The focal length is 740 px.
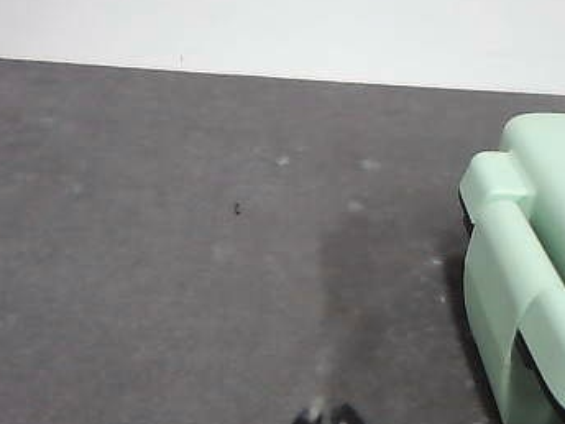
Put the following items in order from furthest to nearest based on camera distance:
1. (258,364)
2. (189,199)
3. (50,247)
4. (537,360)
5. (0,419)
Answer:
(189,199) → (50,247) → (258,364) → (0,419) → (537,360)

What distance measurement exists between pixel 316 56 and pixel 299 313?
1.262 feet

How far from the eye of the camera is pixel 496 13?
2.258 ft

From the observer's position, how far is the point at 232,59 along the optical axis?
70.2cm

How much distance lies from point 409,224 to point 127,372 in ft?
0.688

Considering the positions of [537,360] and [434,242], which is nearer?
[537,360]

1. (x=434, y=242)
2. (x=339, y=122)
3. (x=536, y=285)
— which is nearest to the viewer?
(x=536, y=285)

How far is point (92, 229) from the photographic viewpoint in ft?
1.433

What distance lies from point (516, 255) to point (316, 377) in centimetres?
10.3

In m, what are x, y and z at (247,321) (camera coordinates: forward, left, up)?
(0.363, 0.017, -0.053)

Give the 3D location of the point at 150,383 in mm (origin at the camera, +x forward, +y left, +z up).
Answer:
(320, 56, -74)

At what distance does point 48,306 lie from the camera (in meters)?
0.366

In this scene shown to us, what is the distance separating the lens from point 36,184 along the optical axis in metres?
0.484

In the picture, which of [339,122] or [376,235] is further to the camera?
[339,122]

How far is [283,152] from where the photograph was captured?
1.822ft

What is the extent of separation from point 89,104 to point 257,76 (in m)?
0.164

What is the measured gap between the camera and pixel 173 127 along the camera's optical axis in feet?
1.928

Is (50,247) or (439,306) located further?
(50,247)

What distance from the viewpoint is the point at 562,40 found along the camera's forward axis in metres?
0.700

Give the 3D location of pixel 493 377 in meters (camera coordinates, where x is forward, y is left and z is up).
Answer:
(0.307, -0.089, -0.070)

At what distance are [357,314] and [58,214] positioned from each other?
0.192m

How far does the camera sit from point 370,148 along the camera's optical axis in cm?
57.1

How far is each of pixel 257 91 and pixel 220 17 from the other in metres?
0.074
